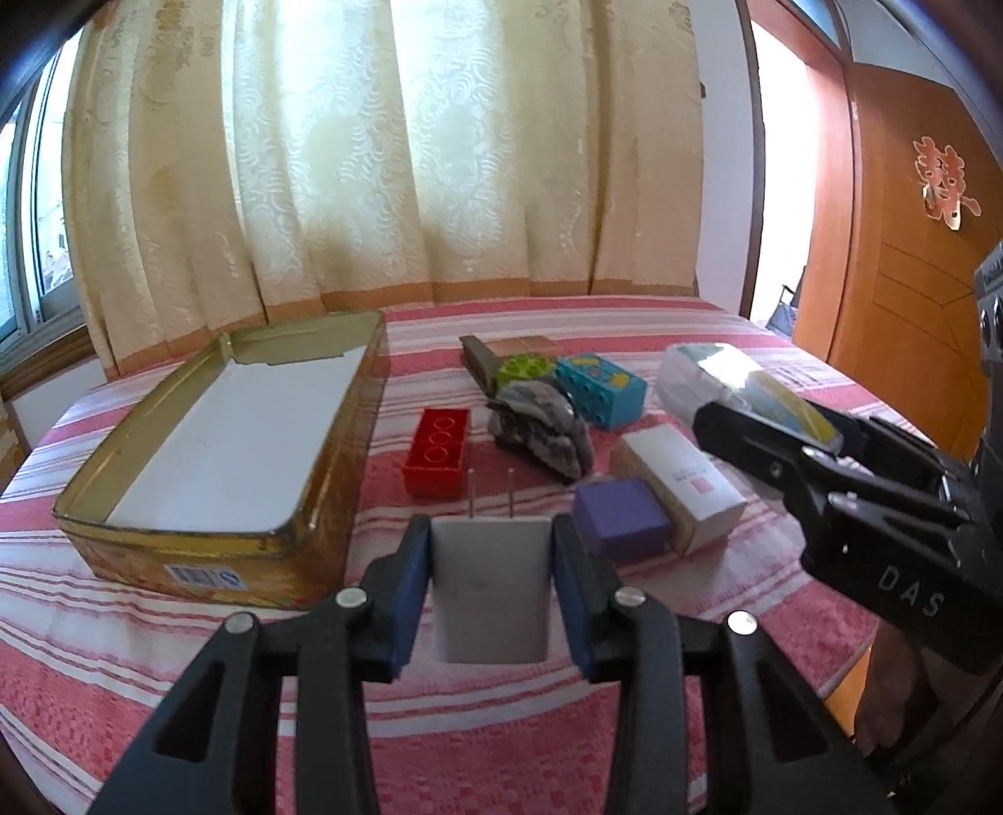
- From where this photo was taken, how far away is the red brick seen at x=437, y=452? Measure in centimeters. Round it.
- approximately 21 centimeters
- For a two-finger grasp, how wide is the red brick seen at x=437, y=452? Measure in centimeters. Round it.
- approximately 3 centimeters
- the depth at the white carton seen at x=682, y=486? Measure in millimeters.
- approximately 175 millimeters
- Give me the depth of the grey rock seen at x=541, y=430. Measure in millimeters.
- approximately 208 millimeters
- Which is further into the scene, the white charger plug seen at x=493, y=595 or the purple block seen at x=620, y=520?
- the purple block
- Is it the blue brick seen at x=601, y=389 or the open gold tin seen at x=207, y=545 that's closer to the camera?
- the open gold tin
